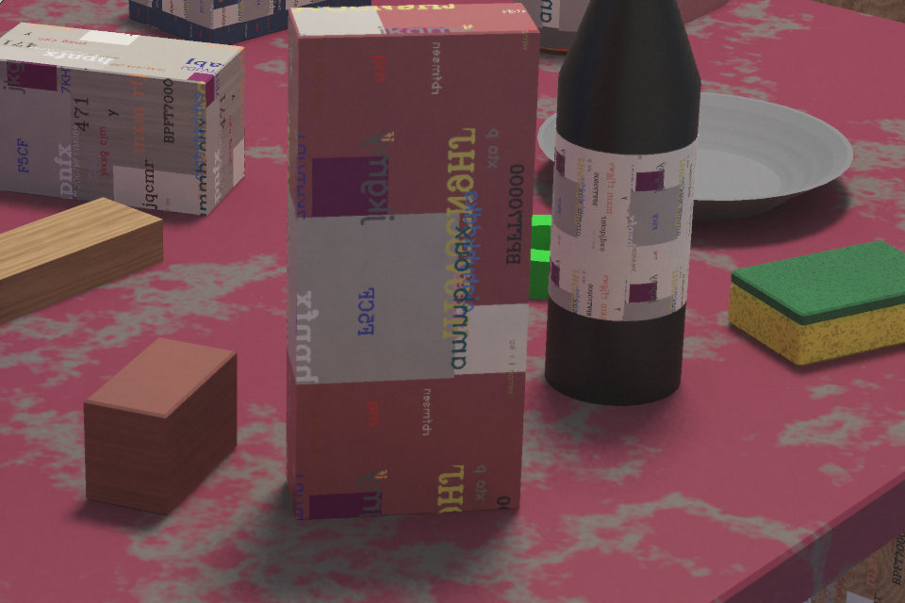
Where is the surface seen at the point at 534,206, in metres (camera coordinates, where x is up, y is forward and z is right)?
(0.048, 1.383, 0.041)

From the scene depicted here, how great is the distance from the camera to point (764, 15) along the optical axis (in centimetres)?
169.0

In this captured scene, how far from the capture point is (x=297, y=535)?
1057 mm

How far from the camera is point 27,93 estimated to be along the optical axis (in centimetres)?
135.6

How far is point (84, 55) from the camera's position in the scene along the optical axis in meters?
1.36

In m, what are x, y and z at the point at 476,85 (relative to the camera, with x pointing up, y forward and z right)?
(0.080, 1.007, 0.009)

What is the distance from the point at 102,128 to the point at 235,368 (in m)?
0.28

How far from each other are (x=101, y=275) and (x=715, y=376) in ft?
0.96

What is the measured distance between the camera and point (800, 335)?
47.47 inches

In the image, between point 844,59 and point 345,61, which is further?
point 844,59

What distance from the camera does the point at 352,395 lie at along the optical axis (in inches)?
41.32

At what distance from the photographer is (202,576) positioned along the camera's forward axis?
1026mm

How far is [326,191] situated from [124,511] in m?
0.16

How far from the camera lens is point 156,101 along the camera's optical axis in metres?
1.34

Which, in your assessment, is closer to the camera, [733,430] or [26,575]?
[26,575]

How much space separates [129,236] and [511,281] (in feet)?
0.97

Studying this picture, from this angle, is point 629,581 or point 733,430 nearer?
point 629,581
